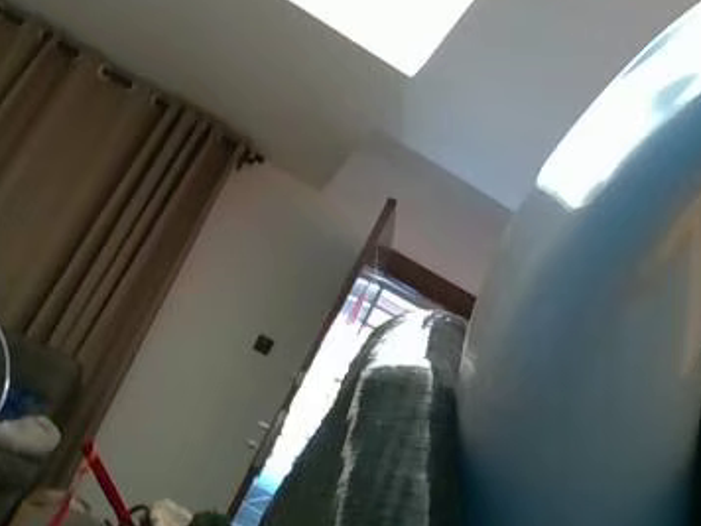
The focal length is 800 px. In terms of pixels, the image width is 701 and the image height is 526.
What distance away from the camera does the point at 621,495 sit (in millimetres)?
63

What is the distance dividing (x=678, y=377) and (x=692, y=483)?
1.0cm

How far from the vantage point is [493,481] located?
0.067 m

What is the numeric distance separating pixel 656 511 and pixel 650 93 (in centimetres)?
3.5

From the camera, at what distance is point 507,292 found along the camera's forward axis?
2.58 inches

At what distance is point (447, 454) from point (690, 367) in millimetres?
21

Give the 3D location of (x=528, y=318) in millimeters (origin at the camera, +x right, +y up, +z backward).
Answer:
(14, -4, -63)

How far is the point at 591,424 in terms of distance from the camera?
62 millimetres

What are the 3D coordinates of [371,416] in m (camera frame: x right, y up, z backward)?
(0.002, -0.014, -0.070)

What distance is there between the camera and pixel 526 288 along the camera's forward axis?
0.064 m

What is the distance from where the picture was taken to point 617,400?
0.201 ft

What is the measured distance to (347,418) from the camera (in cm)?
7.1

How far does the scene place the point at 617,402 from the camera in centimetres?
6.1

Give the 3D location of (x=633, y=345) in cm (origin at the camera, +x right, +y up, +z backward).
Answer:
(2.2, -0.6, -6.1)

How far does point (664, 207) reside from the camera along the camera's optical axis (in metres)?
0.060
